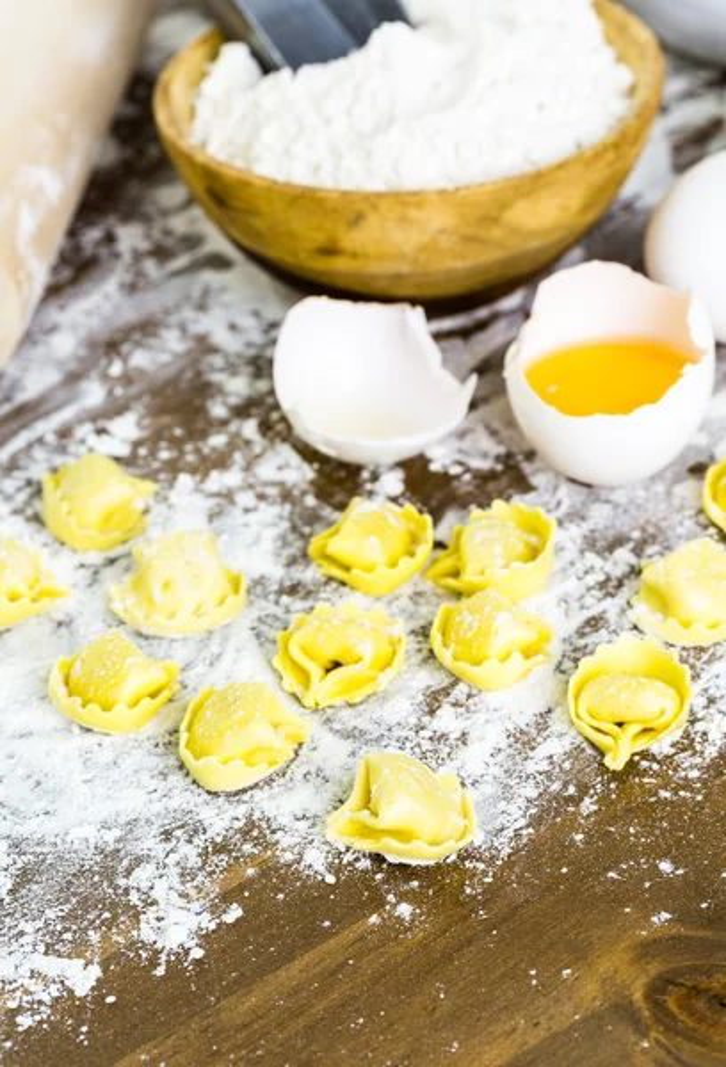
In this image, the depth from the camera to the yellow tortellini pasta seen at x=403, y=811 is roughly 362 mm.
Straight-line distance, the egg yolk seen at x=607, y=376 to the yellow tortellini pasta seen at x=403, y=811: 118 mm.
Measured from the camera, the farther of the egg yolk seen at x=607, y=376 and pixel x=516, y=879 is the egg yolk seen at x=607, y=376.
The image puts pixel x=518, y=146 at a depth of 437 mm.
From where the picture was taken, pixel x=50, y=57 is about 473 mm away.
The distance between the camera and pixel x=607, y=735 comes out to 381 mm.
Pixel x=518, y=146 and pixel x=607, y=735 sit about 139 mm from each other.
